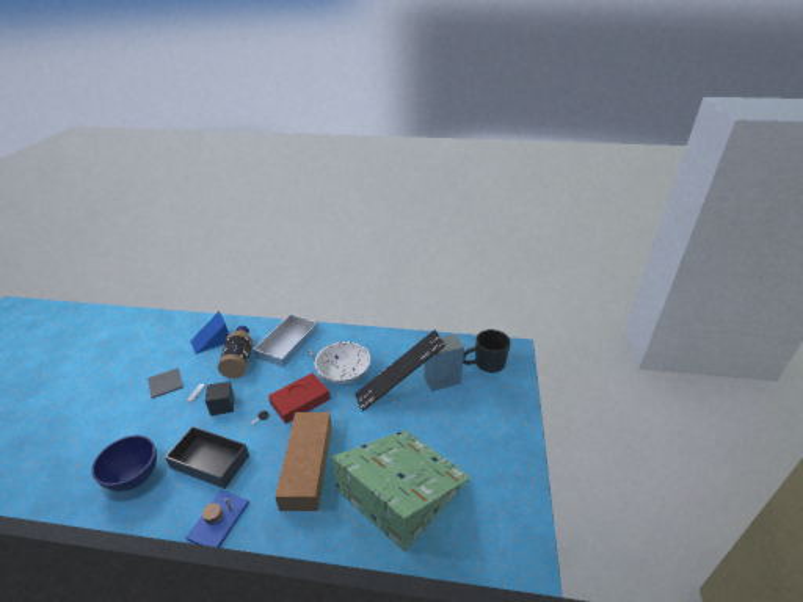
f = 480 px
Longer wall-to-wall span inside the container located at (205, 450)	11.9 centimetres
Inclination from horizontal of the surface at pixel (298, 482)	0°
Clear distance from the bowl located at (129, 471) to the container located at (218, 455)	1.2 centimetres
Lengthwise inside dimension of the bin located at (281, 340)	14.1 centimetres
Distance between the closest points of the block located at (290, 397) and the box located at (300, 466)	2.1 centimetres
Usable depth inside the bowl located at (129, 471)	4.9 centimetres
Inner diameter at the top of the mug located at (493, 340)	6.8 centimetres
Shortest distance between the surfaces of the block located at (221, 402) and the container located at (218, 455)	5.4 centimetres
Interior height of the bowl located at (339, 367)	3.2 centimetres
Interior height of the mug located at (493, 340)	6.3 centimetres
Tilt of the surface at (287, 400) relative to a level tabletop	3°
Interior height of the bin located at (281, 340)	2.5 centimetres
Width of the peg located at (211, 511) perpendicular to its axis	2.9 centimetres
